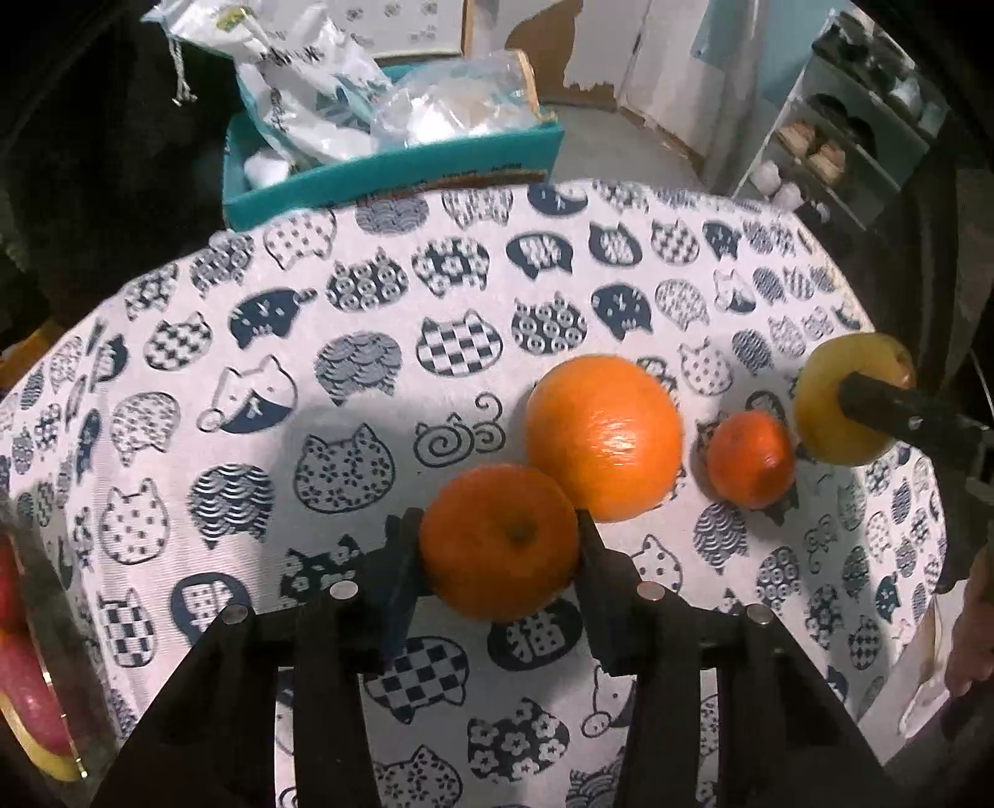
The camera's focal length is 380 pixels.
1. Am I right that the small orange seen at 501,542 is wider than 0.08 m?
No.
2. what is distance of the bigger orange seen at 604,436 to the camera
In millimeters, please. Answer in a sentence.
The bigger orange seen at 604,436 appears at a camera distance of 116 mm.
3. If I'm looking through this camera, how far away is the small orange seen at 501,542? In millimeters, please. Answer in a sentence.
The range from the camera to the small orange seen at 501,542 is 88 mm.
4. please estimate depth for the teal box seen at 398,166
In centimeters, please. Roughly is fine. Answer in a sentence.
Seen from the camera, the teal box seen at 398,166 lies at a depth of 28 cm.
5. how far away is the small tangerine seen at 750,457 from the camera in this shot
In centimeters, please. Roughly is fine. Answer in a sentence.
Measured from the camera, the small tangerine seen at 750,457 is 14 cm away.
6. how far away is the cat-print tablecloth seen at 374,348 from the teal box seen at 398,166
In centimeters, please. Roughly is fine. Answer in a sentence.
The real-world distance between the teal box seen at 398,166 and the cat-print tablecloth seen at 374,348 is approximately 23 cm.
